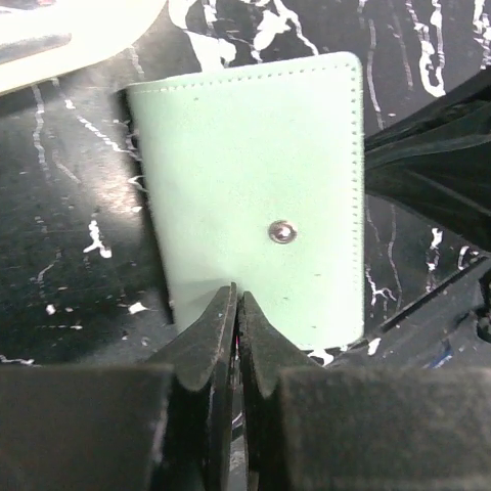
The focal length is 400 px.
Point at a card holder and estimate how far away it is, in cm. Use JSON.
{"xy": [254, 155], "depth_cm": 13.0}
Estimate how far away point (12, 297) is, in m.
0.14
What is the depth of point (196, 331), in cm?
10.1
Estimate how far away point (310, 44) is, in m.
0.18
